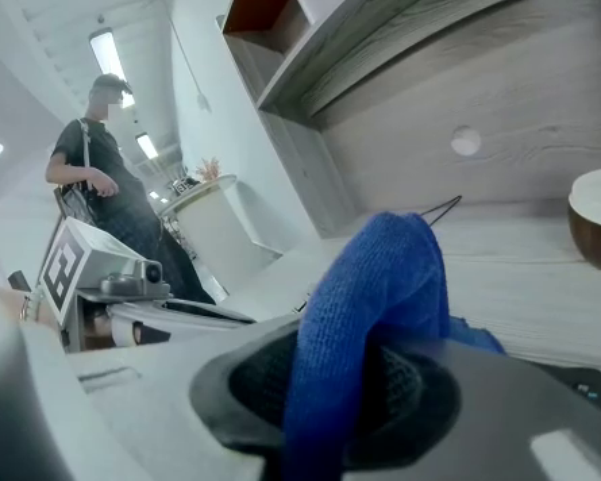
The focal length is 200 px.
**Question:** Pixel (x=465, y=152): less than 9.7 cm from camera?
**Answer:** No

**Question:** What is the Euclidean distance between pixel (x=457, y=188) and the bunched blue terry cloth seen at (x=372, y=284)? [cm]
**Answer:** 33.4 cm

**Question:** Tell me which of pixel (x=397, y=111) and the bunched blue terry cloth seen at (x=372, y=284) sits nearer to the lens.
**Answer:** The bunched blue terry cloth seen at (x=372, y=284)

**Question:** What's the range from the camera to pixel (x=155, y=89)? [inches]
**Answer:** 78.7 in

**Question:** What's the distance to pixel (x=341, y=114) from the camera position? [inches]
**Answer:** 15.2 in

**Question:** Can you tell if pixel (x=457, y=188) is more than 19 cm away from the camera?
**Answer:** Yes

